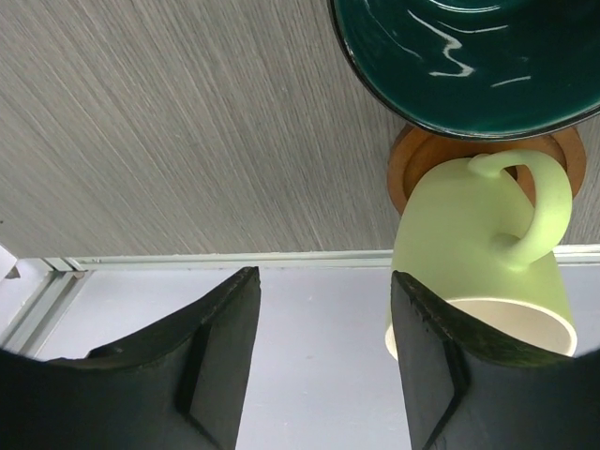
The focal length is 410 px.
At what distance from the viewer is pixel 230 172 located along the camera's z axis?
0.937 ft

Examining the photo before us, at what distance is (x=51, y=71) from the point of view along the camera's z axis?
25.4 cm

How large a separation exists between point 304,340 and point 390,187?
187 millimetres

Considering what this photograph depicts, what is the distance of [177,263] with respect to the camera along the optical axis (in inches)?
17.70

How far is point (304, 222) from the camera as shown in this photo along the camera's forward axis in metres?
0.308

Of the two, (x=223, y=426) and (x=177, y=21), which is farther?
(x=177, y=21)

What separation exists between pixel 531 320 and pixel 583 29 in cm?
11.8

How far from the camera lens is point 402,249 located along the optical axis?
0.193 m

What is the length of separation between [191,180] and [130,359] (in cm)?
24.5

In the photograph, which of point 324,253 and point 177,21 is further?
point 324,253

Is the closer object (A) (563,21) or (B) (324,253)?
(A) (563,21)

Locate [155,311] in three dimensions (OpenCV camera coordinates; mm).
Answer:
(-155, 94, 447)

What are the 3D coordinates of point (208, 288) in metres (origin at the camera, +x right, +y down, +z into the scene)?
(-0.098, 0.069, 0.447)

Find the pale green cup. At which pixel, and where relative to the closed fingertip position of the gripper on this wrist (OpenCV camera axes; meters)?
(477, 254), offset (0.065, -0.007, 0.013)

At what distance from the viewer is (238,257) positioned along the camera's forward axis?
38.9 centimetres

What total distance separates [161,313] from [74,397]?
418 mm

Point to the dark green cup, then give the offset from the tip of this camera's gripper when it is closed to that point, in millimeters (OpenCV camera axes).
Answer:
[515,56], offset (60, -73, -25)

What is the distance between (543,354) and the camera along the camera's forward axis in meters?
0.066

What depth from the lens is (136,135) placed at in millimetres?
279
